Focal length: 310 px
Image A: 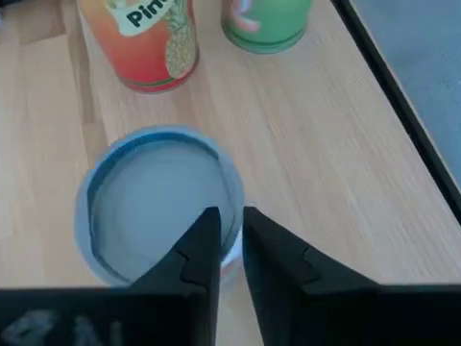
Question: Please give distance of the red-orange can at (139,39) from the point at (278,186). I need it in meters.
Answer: About 0.125 metres

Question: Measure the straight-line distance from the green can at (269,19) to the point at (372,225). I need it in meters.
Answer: About 0.150 metres

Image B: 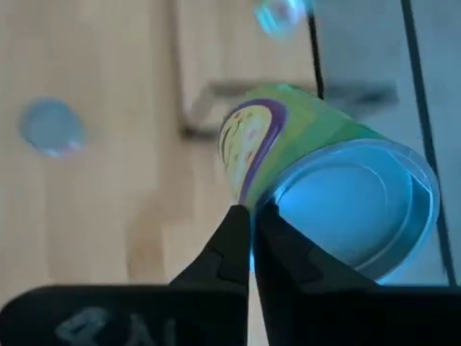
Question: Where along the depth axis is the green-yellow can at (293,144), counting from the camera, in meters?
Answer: About 0.108 metres

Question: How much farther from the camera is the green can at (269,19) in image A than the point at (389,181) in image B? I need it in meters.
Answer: 0.086 metres

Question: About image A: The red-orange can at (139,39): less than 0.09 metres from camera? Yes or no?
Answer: No

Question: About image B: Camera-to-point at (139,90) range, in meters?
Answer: About 0.427 metres

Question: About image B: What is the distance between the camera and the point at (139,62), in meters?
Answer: About 0.431 metres

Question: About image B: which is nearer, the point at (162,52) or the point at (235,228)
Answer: The point at (235,228)

